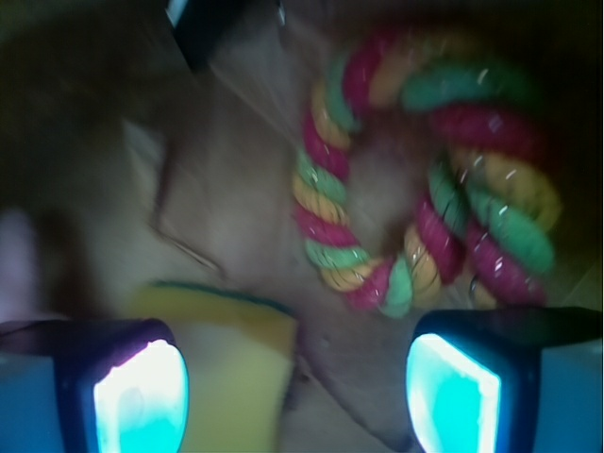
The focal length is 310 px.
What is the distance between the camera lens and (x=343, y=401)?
4.11 inches

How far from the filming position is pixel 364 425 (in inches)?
4.07

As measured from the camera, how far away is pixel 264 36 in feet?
0.41

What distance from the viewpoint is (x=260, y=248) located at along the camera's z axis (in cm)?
11.2

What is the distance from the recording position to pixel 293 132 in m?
0.12

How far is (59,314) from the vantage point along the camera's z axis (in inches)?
3.88

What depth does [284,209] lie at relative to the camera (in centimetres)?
11.5

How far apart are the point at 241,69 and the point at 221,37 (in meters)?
0.01

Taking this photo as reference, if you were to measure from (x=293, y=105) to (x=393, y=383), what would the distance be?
110mm

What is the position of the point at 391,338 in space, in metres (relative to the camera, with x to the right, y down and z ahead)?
(0.037, 0.038, 0.109)

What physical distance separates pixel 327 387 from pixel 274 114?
103 millimetres

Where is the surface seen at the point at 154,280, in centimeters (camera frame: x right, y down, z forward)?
(-4.5, 1.7, 10.5)

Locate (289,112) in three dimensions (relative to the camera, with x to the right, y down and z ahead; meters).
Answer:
(0.001, -0.047, 0.123)

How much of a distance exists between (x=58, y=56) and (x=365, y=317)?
14.0 cm

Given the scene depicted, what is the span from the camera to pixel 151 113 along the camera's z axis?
0.12m

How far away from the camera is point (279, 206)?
0.12 m
